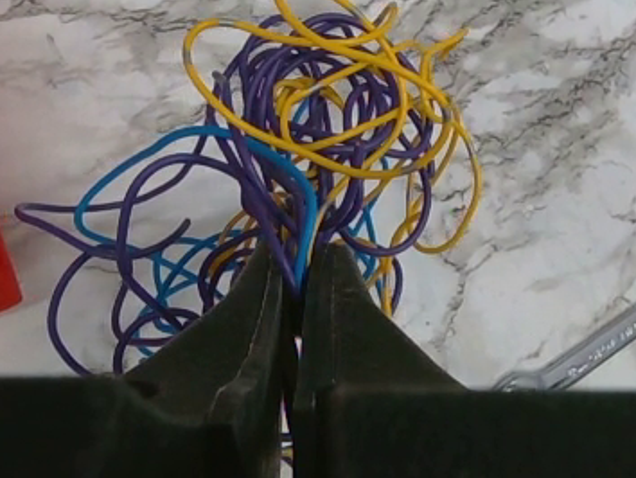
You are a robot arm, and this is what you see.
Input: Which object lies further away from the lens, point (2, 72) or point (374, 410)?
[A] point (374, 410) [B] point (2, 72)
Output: B
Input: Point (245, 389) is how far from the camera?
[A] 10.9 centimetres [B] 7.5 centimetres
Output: B
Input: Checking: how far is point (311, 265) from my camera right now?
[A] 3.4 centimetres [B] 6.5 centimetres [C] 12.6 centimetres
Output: C
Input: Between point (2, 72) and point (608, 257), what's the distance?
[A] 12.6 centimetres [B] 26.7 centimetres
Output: B
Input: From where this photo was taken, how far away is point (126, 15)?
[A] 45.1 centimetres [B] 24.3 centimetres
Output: B
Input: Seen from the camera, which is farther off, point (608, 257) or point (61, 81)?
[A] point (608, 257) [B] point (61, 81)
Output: A
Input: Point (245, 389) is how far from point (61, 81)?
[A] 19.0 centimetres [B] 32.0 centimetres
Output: A
